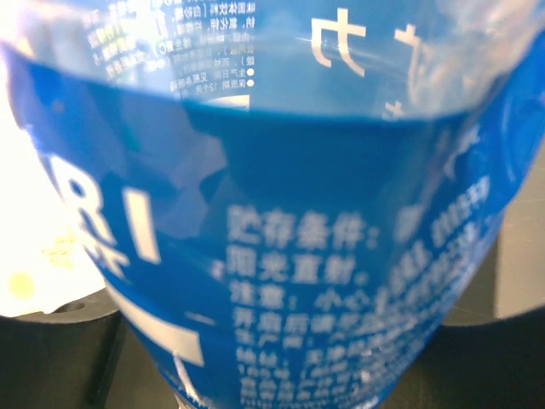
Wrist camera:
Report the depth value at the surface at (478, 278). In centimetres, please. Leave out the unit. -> 35.0
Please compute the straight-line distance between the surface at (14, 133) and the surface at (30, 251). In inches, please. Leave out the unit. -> 4.5
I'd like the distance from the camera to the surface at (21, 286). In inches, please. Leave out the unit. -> 12.2
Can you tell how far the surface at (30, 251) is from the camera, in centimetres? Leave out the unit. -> 31.2
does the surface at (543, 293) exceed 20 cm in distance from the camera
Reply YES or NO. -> YES
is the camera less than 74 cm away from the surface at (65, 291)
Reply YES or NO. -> YES
